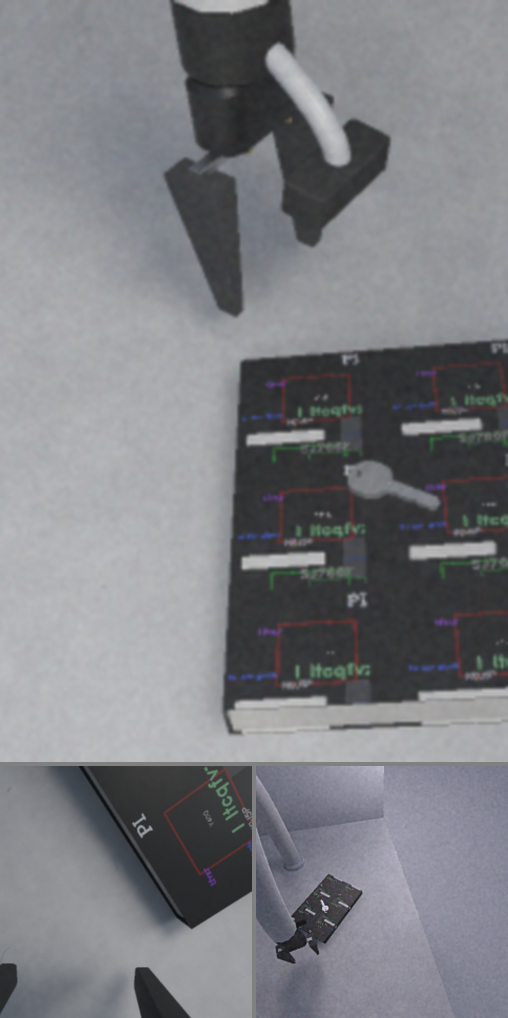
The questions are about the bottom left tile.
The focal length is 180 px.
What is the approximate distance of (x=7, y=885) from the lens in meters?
0.111

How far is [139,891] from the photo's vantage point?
0.125 m

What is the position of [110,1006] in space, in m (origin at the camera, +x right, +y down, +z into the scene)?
(-0.012, 0.088, 0.138)

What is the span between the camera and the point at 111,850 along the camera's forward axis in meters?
0.117

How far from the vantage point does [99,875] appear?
119mm

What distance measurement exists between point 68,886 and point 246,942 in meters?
0.133

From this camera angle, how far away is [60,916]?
12.0 cm

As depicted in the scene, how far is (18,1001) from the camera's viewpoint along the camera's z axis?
126 mm

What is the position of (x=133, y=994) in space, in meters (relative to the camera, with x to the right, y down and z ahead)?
(0.006, 0.078, 0.139)

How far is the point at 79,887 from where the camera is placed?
118 millimetres

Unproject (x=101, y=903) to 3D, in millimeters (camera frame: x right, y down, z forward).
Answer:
(-17, 8, 122)

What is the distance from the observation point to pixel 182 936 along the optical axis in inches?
5.33

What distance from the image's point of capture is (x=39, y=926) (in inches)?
4.66

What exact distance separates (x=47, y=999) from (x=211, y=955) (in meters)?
0.126

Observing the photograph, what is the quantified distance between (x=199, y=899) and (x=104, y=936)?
0.064 metres
